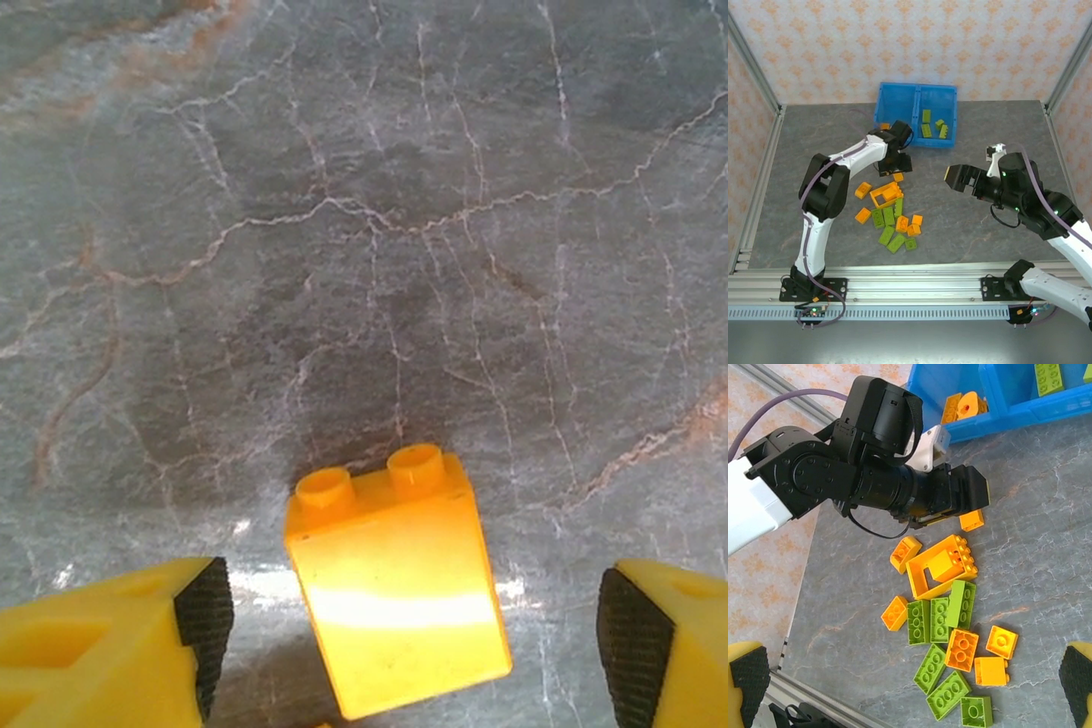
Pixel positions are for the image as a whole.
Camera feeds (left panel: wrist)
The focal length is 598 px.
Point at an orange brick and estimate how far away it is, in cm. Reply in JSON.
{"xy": [396, 599], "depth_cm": 9.8}
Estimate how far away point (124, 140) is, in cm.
9.1
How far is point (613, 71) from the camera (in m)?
0.097
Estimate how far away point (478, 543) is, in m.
0.098
